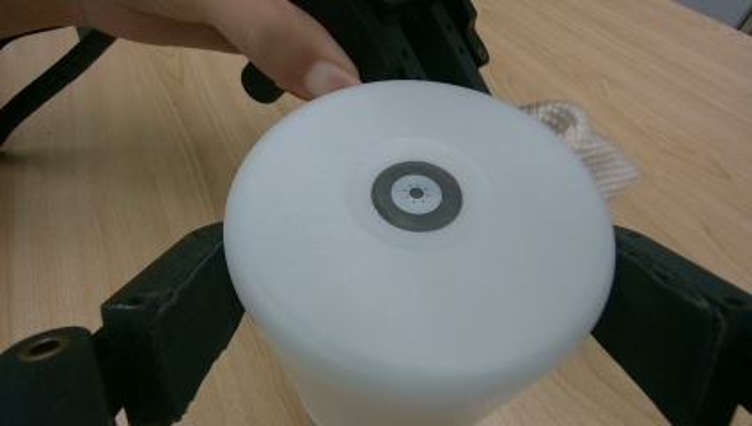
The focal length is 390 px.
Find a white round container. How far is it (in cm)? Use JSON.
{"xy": [419, 233], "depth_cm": 6.9}
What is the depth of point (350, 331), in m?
0.060
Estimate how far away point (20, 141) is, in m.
0.265
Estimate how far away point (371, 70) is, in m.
0.125
